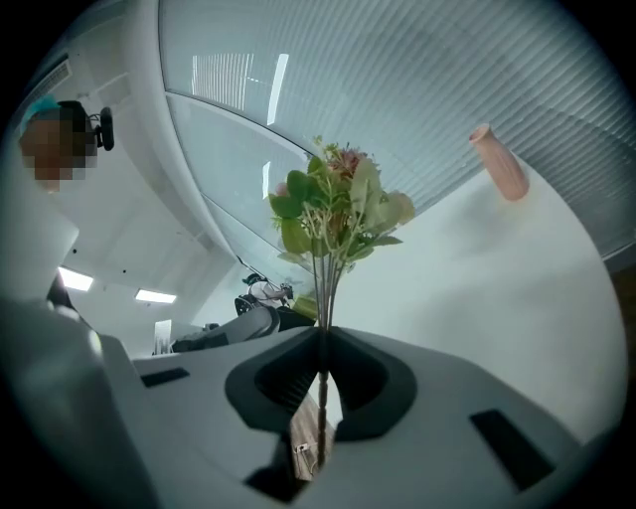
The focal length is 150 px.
### Farther one, the spot at (x=268, y=251) or the spot at (x=232, y=168)?
The spot at (x=268, y=251).

### please estimate depth for the spot at (x=182, y=241)
No need to be exact.
2468 mm.

### Estimate depth: the spot at (x=350, y=320). No need to be exact.
499 mm.

### what is distance between the spot at (x=182, y=241) and the spot at (x=232, y=168)
No need to be exact.
2865 mm.

### Find the distance between the spot at (x=233, y=239) and the camera. No need to be exact.
2387 mm.

### How far from the camera would you say the spot at (x=448, y=260) is? No need to be exact.
261 mm.

### What's the distance to the spot at (x=213, y=172) from the camera position? No need to be exact.
941 mm.

### If you stretched a string from the spot at (x=448, y=260) straight to the spot at (x=213, y=172), how long would it be? No need to be exact.
1451 mm.

